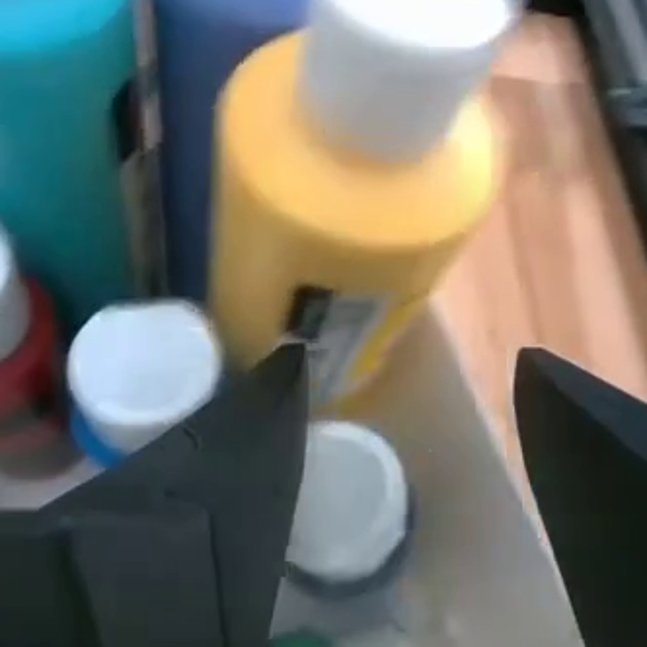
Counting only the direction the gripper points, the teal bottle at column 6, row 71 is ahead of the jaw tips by 14 mm.
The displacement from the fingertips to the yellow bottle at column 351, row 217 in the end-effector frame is 12 mm to the left, 35 mm up and 0 mm back.
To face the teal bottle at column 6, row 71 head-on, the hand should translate 69 mm to the left and 56 mm up.
